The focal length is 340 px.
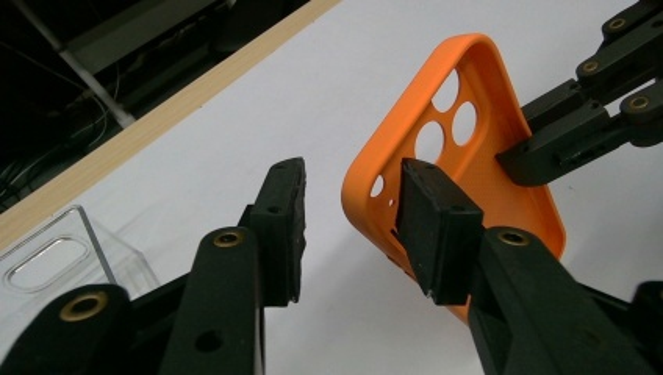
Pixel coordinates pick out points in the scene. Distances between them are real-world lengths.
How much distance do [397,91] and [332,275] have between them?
0.694 feet

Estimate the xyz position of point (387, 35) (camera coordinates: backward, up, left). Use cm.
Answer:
(-42.5, 19.2, -7.0)

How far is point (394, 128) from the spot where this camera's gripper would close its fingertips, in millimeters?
23

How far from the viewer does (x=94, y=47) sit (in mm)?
1369

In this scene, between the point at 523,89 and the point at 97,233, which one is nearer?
the point at 97,233

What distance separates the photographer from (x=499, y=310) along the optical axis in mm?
68

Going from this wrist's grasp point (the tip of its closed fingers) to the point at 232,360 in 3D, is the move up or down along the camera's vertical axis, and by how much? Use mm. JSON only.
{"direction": "down", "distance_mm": 22}

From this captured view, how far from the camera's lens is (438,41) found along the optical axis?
397 mm

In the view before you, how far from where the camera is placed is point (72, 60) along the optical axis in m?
1.313

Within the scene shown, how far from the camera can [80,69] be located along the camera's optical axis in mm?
1346

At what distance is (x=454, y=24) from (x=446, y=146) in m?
0.352

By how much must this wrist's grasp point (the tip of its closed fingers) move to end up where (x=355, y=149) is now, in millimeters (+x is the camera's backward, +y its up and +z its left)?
(-214, 39, -14)

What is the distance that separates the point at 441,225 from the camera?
0.248 ft

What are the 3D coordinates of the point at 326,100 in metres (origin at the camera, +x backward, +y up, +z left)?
(-0.377, 0.097, 0.006)

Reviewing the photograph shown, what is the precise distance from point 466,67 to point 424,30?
0.342m

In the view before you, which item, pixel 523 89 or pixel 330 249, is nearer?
pixel 330 249

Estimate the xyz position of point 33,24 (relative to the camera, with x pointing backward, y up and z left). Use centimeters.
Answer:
(-118.0, 57.2, 104.0)

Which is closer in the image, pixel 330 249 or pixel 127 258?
pixel 330 249

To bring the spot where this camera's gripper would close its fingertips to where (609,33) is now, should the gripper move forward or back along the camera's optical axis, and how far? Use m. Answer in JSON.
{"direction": "forward", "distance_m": 0.029}

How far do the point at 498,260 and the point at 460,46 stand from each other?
71 mm

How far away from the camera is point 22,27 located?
1277 millimetres

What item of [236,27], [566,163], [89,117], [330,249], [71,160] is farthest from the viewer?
[89,117]

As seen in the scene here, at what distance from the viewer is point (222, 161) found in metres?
0.354

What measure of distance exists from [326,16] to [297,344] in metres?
0.434

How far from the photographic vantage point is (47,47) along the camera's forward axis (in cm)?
136.7

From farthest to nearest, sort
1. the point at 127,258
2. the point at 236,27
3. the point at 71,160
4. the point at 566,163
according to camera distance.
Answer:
the point at 71,160 → the point at 236,27 → the point at 127,258 → the point at 566,163

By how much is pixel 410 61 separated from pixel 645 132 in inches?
11.64
